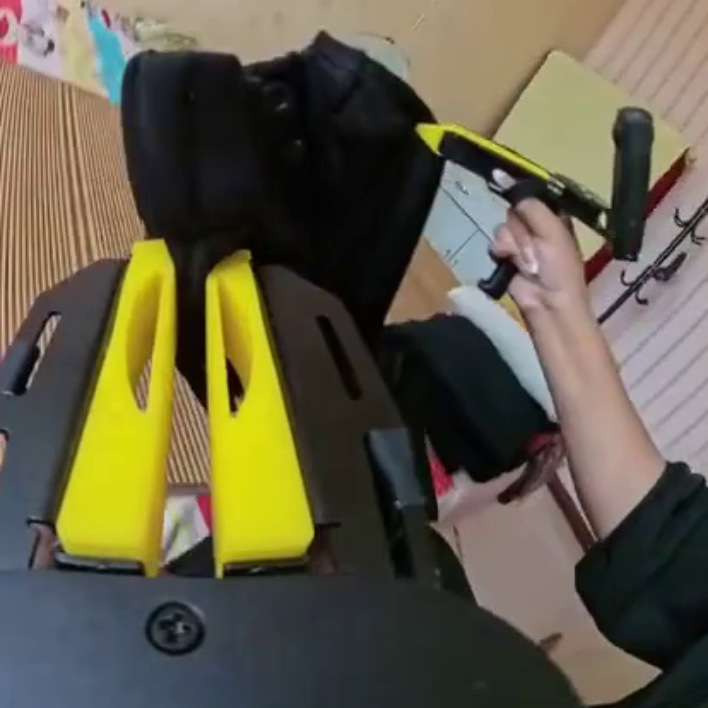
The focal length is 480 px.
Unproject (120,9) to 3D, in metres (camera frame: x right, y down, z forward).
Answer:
(-0.743, -1.179, 1.234)

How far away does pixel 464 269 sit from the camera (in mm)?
2619

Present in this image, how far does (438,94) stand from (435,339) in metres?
1.90

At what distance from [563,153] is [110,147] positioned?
7.936 feet

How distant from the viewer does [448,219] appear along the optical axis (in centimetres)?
269.7

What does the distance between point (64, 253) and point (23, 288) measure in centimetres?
9.1

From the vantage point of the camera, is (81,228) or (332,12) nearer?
(81,228)

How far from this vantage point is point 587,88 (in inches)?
90.97

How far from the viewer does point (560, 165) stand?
7.944 feet

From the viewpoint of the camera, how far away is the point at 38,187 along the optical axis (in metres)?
0.55

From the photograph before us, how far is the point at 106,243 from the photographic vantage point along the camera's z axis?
59.1 cm

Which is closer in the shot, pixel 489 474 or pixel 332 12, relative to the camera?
pixel 489 474

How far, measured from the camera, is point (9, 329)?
0.41 m

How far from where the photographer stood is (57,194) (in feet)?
1.87

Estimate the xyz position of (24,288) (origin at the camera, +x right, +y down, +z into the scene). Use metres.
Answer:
(-0.365, -0.063, 0.453)

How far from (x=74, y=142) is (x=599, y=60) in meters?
3.08

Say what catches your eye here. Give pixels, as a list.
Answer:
- black pants (295, 151)

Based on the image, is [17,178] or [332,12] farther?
[332,12]
